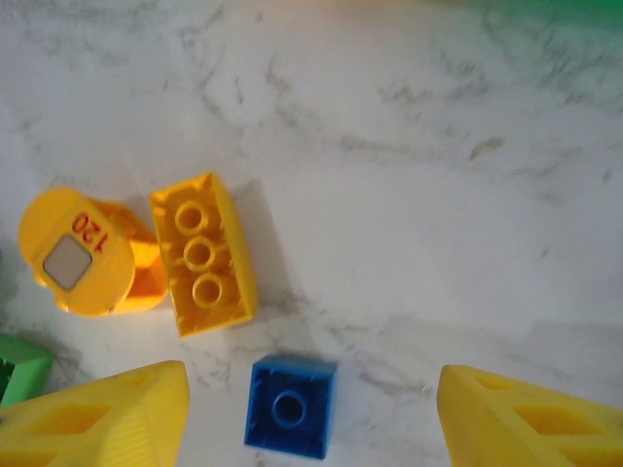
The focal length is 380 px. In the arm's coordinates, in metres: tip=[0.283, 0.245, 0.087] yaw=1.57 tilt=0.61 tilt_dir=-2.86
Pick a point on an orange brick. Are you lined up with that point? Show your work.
Orange brick: pixel (204, 253)
Where the gripper would land, going straight down: (347, 345)
Offset right in the picture ≈ -0.058 m
Offset up in the picture ≈ 0.040 m
Picture right, in the arm's axes = (cos(yaw), sin(yaw)) = (cos(1.57), sin(1.57)) = (0.001, 1.000)
Picture up, in the arm's axes = (-sin(yaw), cos(yaw)) = (-1.000, 0.001)
Move = offset right × picture right + offset up × picture up = -0.058 × (0.001, 1.000) + 0.040 × (-1.000, 0.001) = (-0.040, -0.058) m
Goal = tip + move = (0.283, 0.245) + (-0.040, -0.058) = (0.243, 0.187) m
Distance to move = √((-0.040)² + (-0.058)²) = 0.070 m
Lined up (within 0.02 m)? 0.070 ≥ 0.02, so no
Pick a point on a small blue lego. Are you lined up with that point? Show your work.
Small blue lego: pixel (290, 404)
Where the gripper would land, going straight down: (347, 345)
Offset right in the picture ≈ -0.020 m
Offset up in the picture ≈ -0.020 m
Picture right, in the arm's axes = (cos(yaw), sin(yaw)) = (cos(1.57), sin(1.57)) = (0.001, 1.000)
Picture up, in the arm's axes = (-sin(yaw), cos(yaw)) = (-1.000, 0.001)
Move = offset right × picture right + offset up × picture up = -0.020 × (0.001, 1.000) + (-0.020) × (-1.000, 0.001) = (0.020, -0.020) m
Goal = tip + move = (0.283, 0.245) + (0.020, -0.020) = (0.303, 0.225) m
Distance to move = √(0.020² + (-0.020)²) = 0.028 m
Lined up (within 0.02 m)? 0.028 ≥ 0.02, so no
